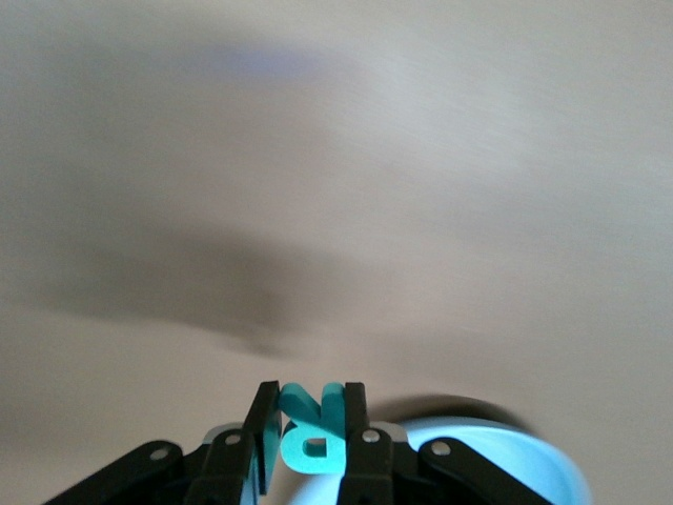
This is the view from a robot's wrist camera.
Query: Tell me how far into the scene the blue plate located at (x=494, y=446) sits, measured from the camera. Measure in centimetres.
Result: around 25.6 centimetres
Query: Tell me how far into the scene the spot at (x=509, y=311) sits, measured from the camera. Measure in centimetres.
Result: around 22.5 centimetres
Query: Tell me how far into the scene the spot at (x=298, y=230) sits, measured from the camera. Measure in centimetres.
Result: around 19.9 centimetres
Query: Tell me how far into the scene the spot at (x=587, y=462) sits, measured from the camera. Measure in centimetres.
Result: around 27.3 centimetres
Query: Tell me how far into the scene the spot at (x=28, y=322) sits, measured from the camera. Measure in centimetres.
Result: around 20.4 centimetres
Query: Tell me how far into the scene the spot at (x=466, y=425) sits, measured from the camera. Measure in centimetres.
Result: around 22.9 centimetres
